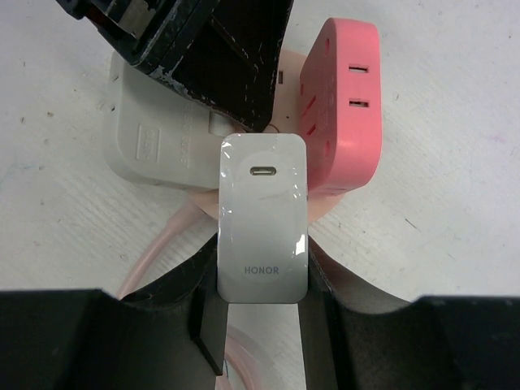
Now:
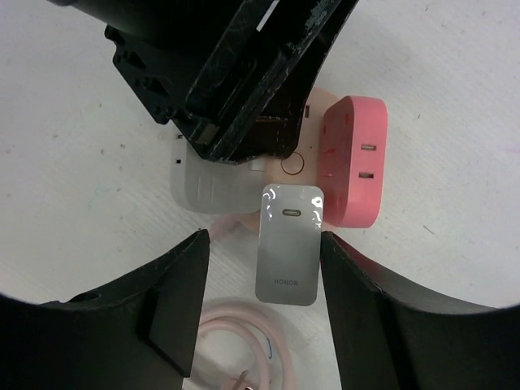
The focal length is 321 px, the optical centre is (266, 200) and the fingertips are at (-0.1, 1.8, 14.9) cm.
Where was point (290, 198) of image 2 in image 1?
[261, 151]
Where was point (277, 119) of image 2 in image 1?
[244, 54]
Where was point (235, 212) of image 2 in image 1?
[191, 185]
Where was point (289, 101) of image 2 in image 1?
[260, 38]
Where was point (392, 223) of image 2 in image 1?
[370, 215]
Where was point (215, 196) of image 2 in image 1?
[163, 155]
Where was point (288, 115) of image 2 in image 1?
[258, 62]
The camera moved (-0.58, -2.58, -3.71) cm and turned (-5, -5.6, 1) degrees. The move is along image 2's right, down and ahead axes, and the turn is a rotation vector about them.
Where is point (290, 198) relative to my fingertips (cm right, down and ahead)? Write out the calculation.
In image 1: (261, 151)
Lens distortion: small
Without the rotation = (261, 151) rotated by (5, 5.6, -1) degrees = (292, 121)
Shift in y = 121 − 198 = -77 px
Pixels from centre = 121 − 200 = -79 px
Depth = (focal length × move down − pixels from centre × move ahead) / shift = (321 × (-2.58) − (-79) × (-3.71)) / (-77) = (-828.18 − 293.09) / (-77) = -1121.27 / (-77) = 14.6 cm
Right of the camera = (x − centre x) × depth / focal length = (290 − 266) × 14.6 / 321 = 1.1 cm
Down from the camera = (y − centre y) × depth / focal length = (198 − 200) × 14.6 / 321 = -0.1 cm
From the fingertips = (right, down, depth) − fingertips = (1.1, -0.1, 14.6) − (-0.1, 1.8, 14.9) = (1.2, -1.9, -0.3) cm
If I closed now, would that point be between the fingertips? maybe
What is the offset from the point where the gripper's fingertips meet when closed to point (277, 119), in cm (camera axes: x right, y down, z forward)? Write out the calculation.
In image 1: (244, 54)
Lens distortion: small
Without the rotation = (244, 54) rotated by (5, 5.6, -1) degrees = (272, 19)
Shift in y = 19 − 119 = -100 px
Pixels from centre = 19 − 200 = -181 px
Depth = (focal length × move down − pixels from centre × move ahead) / shift = (321 × (-2.58) − (-181) × (-3.71)) / (-100) = (-828.18 − 671.51) / (-100) = -1499.69 / (-100) = 15.0 cm
Right of the camera = (x − centre x) × depth / focal length = (277 − 266) × 15.0 / 321 = 0.5 cm
Down from the camera = (y − centre y) × depth / focal length = (119 − 200) × 15.0 / 321 = -3.8 cm
From the fingertips = (right, down, depth) − fingertips = (0.5, -3.8, 15.0) − (-0.1, 1.8, 14.9) = (0.6, -5.6, 0.1) cm
If I closed now, would that point be between the fingertips? no
